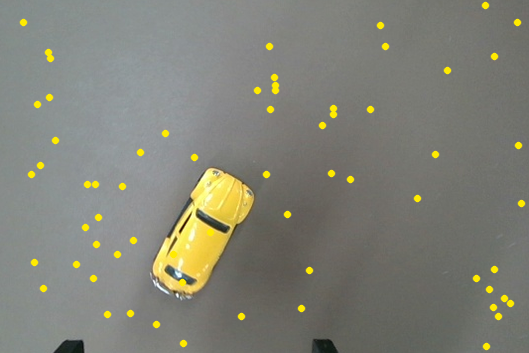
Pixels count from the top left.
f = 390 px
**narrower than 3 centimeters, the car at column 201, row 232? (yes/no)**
No.

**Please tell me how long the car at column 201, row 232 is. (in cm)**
10.9 centimeters.

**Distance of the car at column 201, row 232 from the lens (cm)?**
29.4 centimeters.

